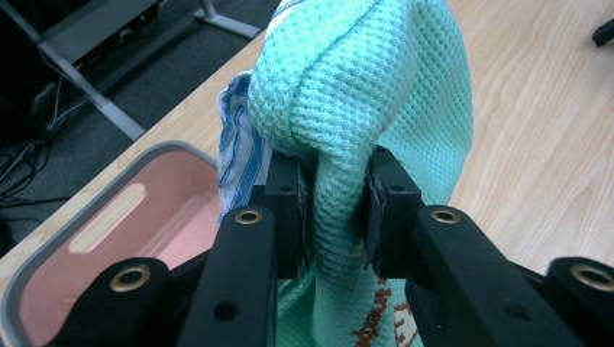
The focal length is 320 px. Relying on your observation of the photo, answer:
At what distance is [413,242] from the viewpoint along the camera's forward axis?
3.04 inches

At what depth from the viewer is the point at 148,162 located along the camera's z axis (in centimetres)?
29.8

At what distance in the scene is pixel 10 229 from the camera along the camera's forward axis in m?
1.218

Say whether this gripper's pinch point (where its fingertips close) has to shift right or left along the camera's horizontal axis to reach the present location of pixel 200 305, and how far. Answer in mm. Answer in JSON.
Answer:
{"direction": "left", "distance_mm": 27}

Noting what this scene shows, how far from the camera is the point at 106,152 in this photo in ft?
4.390

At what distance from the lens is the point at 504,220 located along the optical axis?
0.964ft

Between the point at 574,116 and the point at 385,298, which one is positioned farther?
the point at 574,116

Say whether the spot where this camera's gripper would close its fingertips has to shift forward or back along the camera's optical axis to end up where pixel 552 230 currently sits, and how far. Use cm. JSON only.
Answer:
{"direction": "forward", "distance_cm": 17.0}

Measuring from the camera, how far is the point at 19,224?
4.013 feet

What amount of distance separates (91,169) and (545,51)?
1.509 meters

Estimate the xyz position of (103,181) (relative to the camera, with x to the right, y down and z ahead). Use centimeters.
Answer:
(-26.5, 1.0, 40.6)

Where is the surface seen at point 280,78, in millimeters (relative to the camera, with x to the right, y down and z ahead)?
(-7, -26, 86)

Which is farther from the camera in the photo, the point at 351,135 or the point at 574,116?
the point at 574,116

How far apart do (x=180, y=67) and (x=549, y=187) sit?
160.9 centimetres

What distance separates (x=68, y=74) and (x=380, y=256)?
5.656ft

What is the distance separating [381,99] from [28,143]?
1.867 meters

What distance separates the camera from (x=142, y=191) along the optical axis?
0.321 meters

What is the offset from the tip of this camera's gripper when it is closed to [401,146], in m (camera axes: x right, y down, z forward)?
(0.026, -0.012, 0.007)

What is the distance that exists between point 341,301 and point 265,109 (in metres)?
0.065

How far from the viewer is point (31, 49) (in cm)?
132.7

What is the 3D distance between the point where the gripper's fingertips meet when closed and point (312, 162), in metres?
0.016

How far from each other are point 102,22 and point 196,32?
17.60 inches

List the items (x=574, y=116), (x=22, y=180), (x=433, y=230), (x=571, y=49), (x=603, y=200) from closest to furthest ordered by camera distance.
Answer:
(x=433, y=230), (x=603, y=200), (x=574, y=116), (x=571, y=49), (x=22, y=180)

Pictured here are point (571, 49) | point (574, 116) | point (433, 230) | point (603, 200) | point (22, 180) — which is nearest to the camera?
point (433, 230)

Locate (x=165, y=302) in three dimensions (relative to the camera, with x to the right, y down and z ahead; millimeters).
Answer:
(-28, 25, 61)

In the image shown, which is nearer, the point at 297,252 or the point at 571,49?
the point at 297,252

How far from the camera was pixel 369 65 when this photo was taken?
0.279ft
